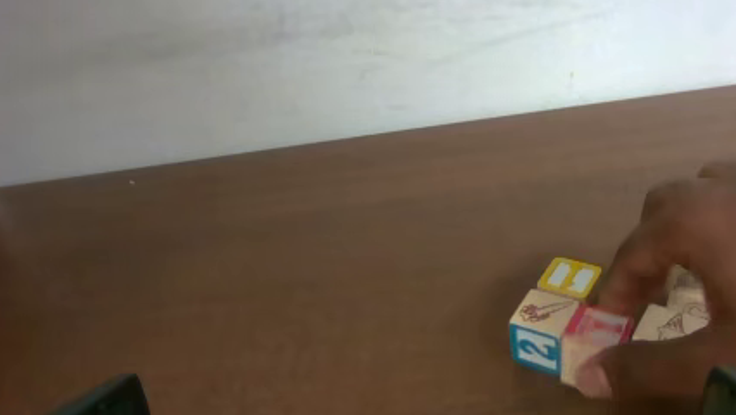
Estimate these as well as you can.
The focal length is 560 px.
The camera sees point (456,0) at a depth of 55 cm.
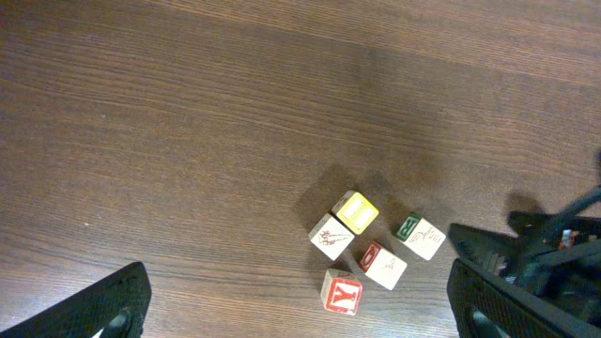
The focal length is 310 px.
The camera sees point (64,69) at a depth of 30 cm.
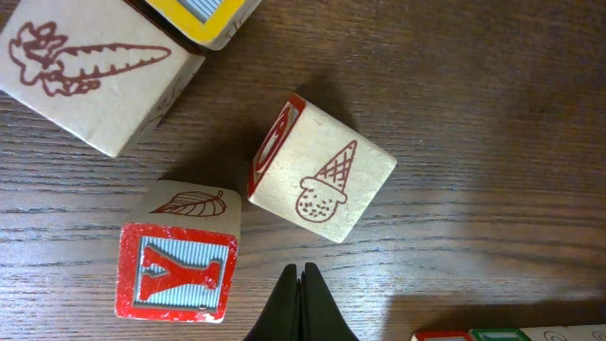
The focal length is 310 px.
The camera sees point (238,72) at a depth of 10 cm.
